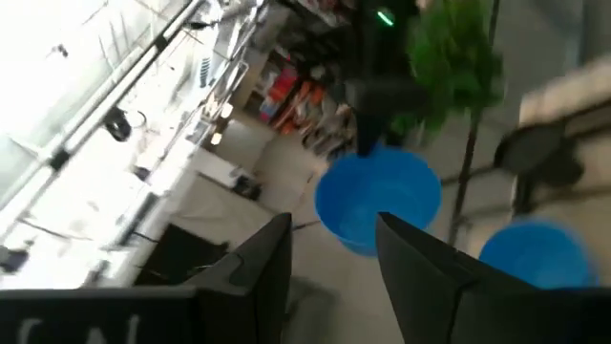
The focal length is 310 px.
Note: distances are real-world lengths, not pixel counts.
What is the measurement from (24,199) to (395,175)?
4.250 meters

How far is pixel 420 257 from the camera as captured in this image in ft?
0.233

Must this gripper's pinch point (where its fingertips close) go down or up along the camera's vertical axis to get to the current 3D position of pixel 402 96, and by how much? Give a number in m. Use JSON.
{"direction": "up", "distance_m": 0.077}

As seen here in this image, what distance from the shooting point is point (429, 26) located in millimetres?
413

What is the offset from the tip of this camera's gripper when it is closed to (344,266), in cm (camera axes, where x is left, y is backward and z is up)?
(-32.7, -277.3, -82.9)

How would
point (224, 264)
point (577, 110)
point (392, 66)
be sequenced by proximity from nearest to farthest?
point (224, 264) → point (392, 66) → point (577, 110)

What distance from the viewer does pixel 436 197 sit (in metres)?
0.295

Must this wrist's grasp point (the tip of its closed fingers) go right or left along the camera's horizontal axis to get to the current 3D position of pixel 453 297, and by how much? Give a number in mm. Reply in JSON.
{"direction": "right", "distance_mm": 18}

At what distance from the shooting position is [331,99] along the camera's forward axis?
289.9 cm

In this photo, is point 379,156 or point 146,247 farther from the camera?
point 146,247

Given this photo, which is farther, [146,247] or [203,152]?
[203,152]

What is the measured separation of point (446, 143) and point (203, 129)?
3.734 m

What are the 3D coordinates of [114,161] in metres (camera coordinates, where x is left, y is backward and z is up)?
(2.694, -4.258, 0.183)

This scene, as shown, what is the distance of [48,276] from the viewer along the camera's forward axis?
3.671 meters

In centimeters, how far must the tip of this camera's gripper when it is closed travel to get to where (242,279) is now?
5.3

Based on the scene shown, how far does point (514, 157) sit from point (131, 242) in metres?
4.701

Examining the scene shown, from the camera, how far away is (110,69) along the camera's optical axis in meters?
3.732

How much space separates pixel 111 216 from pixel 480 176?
4462 mm

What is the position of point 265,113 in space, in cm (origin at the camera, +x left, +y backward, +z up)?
(45.7, -335.5, 67.1)

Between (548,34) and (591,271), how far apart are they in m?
2.432

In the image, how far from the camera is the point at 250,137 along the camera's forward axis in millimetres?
5175

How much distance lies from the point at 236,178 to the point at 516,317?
5.288m

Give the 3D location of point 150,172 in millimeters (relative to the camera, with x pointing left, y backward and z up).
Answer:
(2366, -4614, 40)

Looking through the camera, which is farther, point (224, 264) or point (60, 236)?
point (60, 236)

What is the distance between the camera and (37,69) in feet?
9.602

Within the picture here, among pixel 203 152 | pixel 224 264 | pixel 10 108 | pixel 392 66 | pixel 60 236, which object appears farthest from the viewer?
pixel 203 152

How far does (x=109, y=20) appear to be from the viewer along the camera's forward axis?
340.4 centimetres
